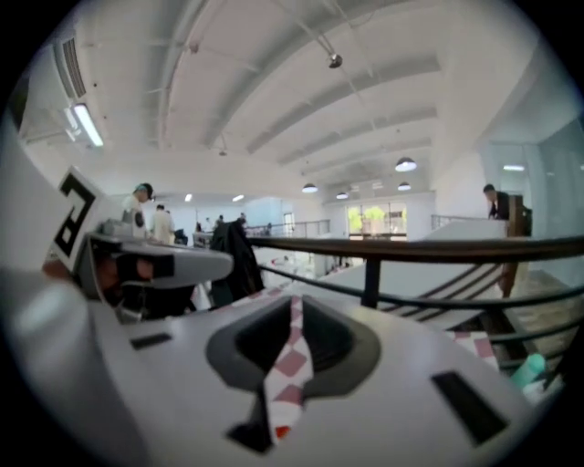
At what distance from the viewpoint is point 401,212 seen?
4.83 meters

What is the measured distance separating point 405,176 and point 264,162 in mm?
5696

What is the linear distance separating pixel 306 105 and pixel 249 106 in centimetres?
127.7

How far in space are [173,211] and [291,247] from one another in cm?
497.8

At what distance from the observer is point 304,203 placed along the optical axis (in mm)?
6224

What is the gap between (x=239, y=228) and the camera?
2.670 ft

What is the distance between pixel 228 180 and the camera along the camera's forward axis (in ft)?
12.84

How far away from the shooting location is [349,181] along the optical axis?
609.4 centimetres

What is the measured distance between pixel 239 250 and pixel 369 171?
634.5cm

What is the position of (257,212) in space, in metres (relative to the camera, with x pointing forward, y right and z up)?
(5.430, -1.524, 0.735)

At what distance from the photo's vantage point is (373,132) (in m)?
3.05

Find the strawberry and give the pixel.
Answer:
(280,430)

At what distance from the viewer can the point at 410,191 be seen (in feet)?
14.93

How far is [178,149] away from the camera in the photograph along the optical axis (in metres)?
2.83

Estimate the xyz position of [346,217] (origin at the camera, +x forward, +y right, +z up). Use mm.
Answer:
(6354, 2466, 606)

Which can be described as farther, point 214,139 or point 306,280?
point 214,139

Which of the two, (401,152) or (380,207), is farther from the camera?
(380,207)

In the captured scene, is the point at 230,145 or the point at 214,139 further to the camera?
the point at 230,145
